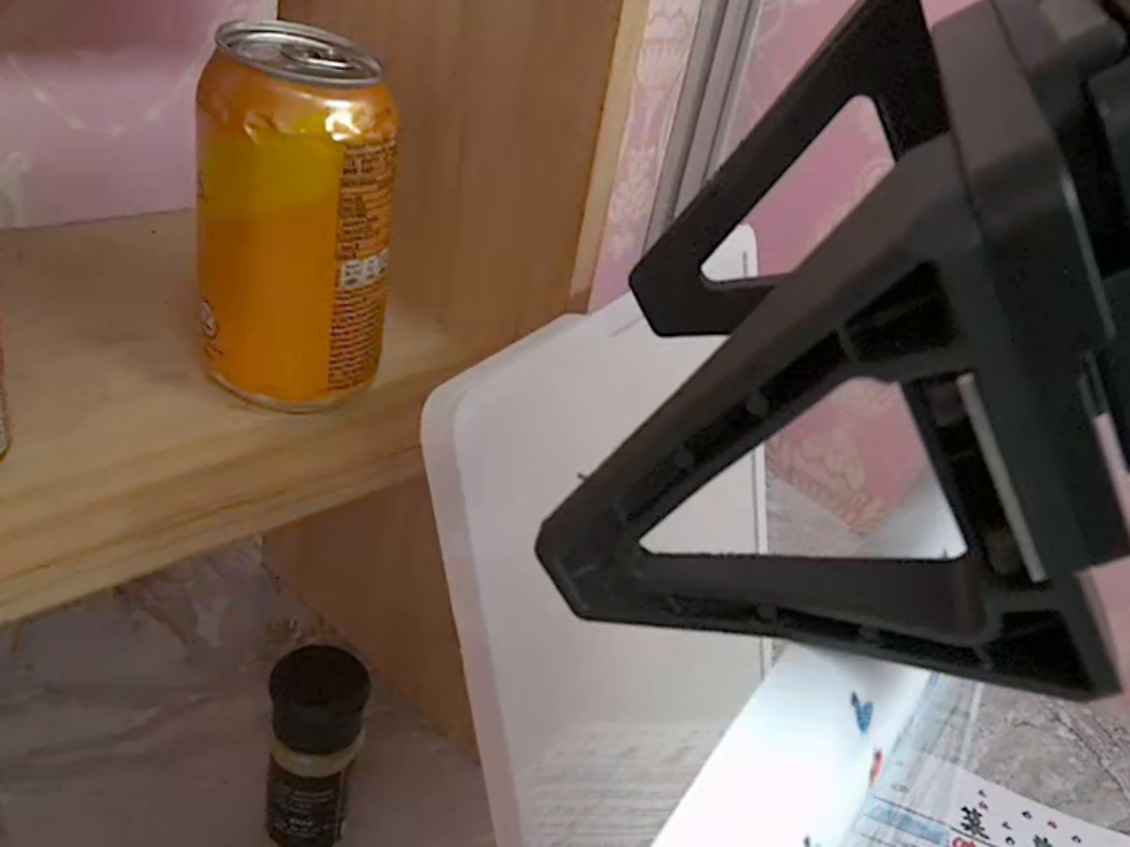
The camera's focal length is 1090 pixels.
Compute the depth of the small black-lidded jar in camera coordinates.
A. 46cm
B. 89cm
=> A. 46cm
What depth does the camera see the orange can seen at 301,130 at?
A. 35cm
B. 19cm
=> A. 35cm
4cm: is the orange can seen at 301,130 wider than that?
A. Yes
B. No
=> A. Yes
